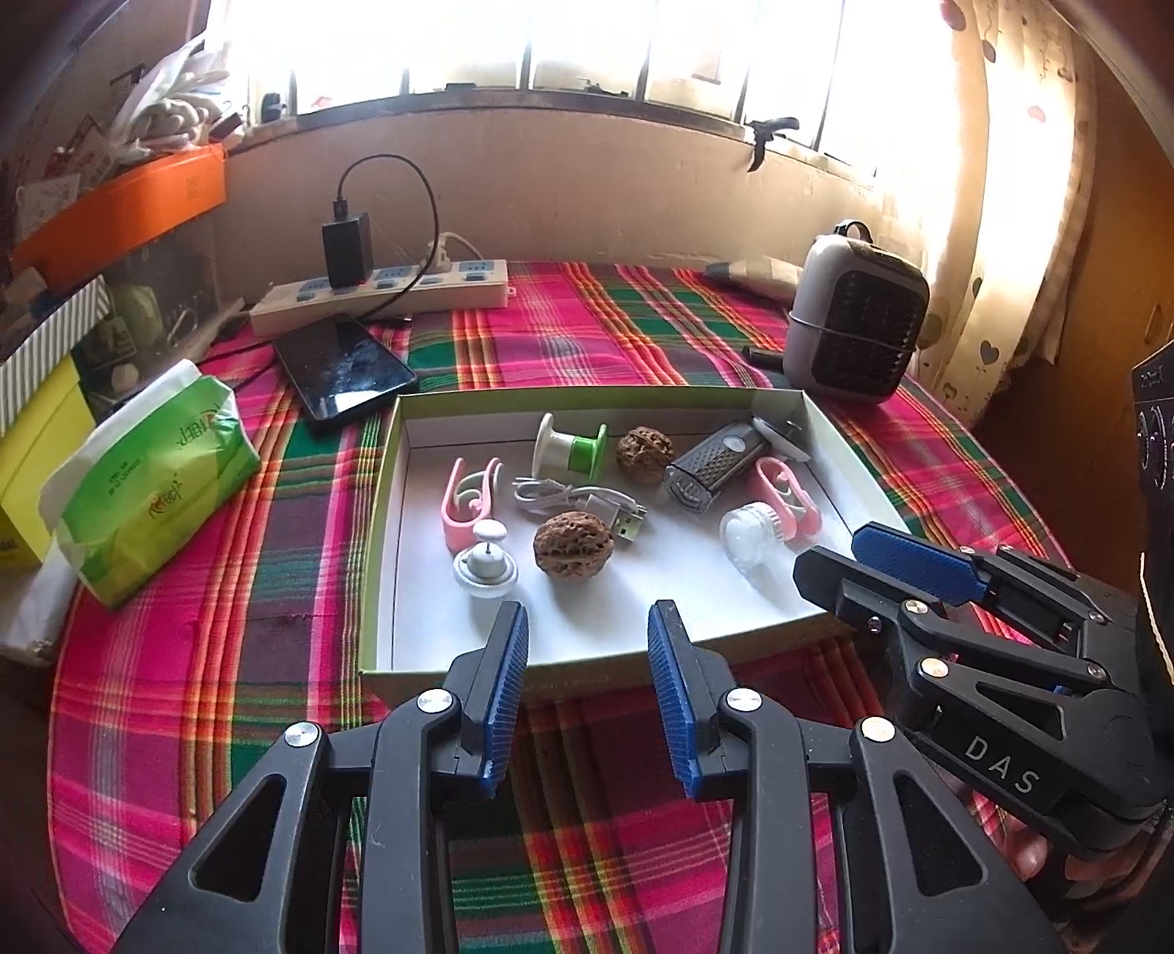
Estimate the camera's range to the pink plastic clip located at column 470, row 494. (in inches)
7.8 inches.

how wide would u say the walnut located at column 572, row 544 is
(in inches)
1.2 inches.

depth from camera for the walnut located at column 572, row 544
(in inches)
6.8 inches.

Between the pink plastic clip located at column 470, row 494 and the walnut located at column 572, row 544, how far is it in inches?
2.2 inches.

